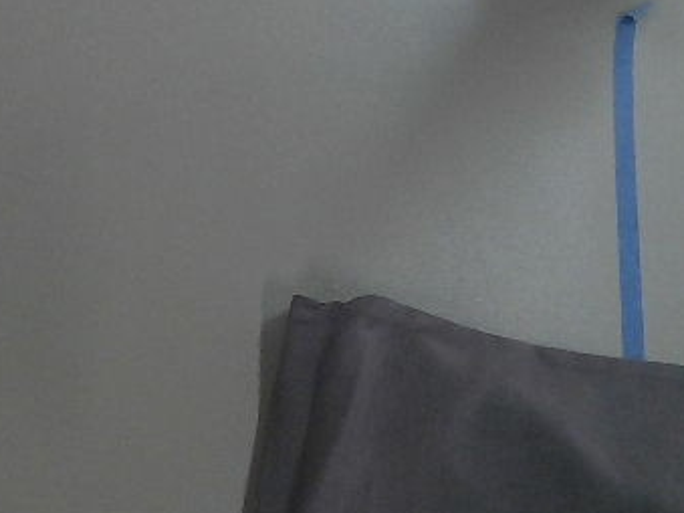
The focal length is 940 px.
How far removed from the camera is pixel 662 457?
37.3cm

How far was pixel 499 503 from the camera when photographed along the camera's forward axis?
345 mm

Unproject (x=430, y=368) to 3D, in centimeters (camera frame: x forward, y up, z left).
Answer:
(35.6, -4.2, -3.4)

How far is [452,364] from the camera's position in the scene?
359 millimetres

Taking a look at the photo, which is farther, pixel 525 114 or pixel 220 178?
pixel 525 114

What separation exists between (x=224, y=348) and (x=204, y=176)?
0.067 metres

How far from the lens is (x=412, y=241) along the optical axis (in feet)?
1.227

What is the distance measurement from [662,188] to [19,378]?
28.1 cm

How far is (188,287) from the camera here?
33.9 centimetres

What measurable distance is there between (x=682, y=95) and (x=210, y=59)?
219 mm

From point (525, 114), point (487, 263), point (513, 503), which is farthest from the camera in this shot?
point (525, 114)

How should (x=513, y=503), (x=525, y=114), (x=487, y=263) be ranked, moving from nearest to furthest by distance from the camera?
(x=513, y=503) < (x=487, y=263) < (x=525, y=114)

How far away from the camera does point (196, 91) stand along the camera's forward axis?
0.367m

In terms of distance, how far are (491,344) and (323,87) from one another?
123 millimetres

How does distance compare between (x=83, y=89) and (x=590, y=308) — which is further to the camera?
(x=590, y=308)

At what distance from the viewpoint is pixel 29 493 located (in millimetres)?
297

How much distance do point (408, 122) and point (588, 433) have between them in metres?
0.144

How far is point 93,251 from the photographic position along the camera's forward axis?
33.2 centimetres

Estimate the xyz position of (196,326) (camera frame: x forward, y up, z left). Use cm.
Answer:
(33.5, -2.5, 5.2)

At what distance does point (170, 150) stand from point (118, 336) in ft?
0.248

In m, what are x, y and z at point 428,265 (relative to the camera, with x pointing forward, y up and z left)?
(0.372, -0.004, -0.034)

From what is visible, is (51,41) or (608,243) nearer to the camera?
(51,41)

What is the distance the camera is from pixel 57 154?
0.341 metres
